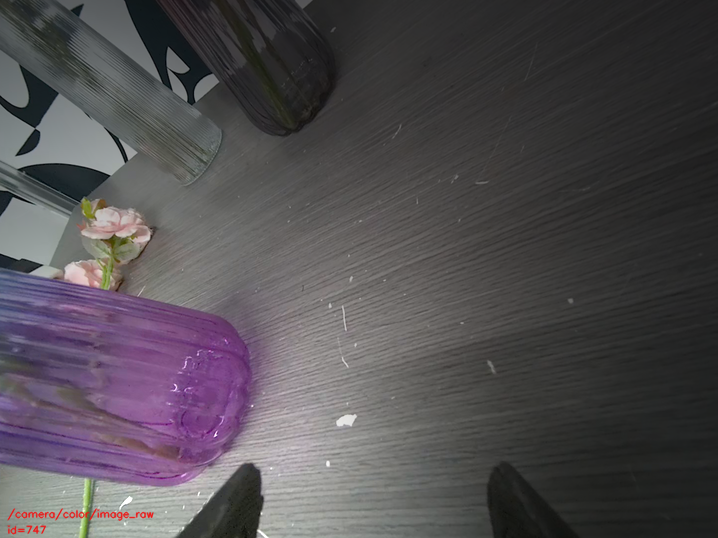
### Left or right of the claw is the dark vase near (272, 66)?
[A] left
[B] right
[A]

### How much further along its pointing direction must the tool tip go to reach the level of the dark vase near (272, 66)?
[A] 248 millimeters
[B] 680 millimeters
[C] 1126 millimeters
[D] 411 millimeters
[A]

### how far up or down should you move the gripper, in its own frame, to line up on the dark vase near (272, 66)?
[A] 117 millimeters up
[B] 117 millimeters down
[A]

